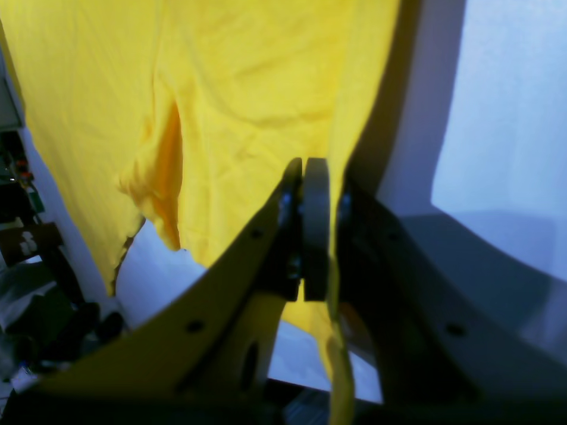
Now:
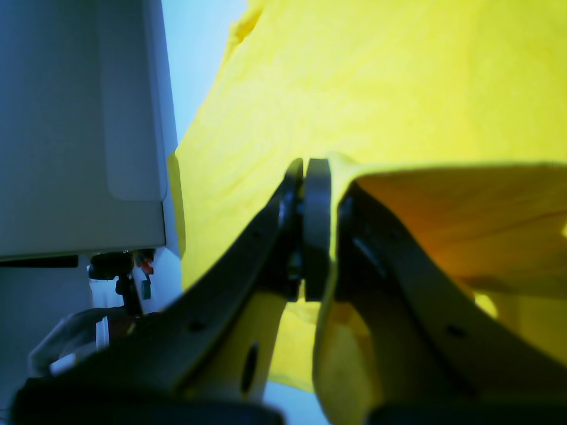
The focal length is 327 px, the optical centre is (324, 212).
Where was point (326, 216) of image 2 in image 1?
moved
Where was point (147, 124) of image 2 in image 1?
out of view
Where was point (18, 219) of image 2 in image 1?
out of view
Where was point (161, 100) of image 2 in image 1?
out of view
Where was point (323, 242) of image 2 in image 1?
moved
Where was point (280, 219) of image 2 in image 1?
on the gripper
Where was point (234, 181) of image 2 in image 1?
out of view
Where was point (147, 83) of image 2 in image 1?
out of view
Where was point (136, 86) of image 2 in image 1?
out of view
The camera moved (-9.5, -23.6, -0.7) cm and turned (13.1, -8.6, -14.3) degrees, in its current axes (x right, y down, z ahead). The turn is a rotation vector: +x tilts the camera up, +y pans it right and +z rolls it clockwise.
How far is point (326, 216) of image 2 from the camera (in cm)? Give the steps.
Same point in image 1: it moved, so can't triangulate
Depth by eye: about 9.3 cm
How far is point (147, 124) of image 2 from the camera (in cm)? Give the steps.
Same point in image 1: out of view, so can't triangulate
Depth by eye: about 74.9 cm
